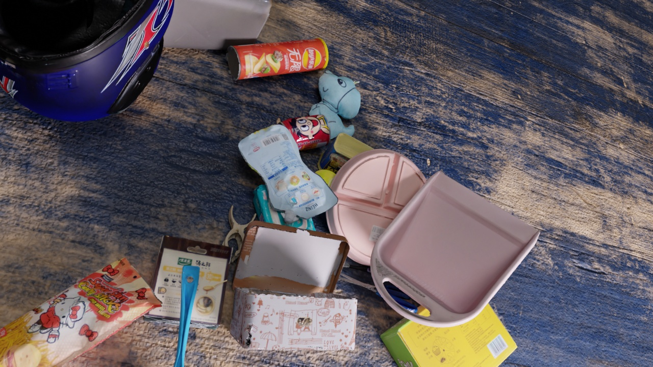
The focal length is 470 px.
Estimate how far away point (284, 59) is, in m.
0.968
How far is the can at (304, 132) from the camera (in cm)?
94.0
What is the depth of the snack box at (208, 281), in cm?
73.7
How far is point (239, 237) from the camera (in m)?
0.797
